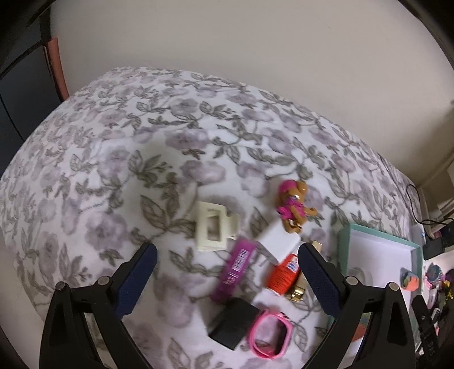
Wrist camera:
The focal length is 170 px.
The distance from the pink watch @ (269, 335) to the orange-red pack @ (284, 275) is 0.080 m.
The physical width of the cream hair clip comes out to 0.046 m.
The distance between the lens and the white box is 0.188 m.
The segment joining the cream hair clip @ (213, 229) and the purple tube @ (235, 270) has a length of 0.055 m.
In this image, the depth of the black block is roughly 0.130 m.
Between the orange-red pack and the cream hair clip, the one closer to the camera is the orange-red pack.
